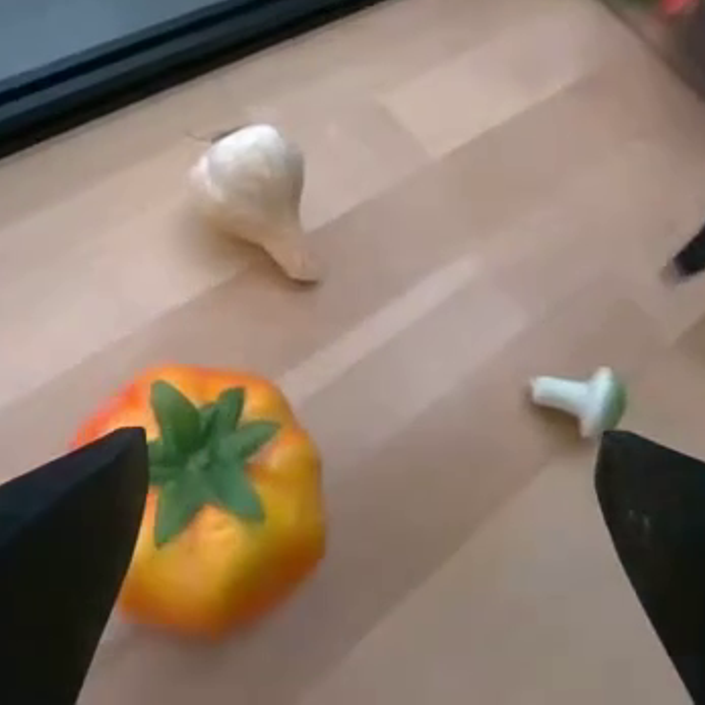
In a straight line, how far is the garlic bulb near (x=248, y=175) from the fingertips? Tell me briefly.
16.4 centimetres away.
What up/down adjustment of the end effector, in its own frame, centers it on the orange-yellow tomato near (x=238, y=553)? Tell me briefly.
Go 5.5 centimetres down.
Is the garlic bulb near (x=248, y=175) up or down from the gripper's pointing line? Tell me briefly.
Move the gripper up.
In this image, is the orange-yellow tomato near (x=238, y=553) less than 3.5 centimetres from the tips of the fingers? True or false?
False
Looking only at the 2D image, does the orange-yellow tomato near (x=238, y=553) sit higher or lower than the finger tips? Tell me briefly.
In the 2D image, the orange-yellow tomato near (x=238, y=553) appears lower than the finger tips.
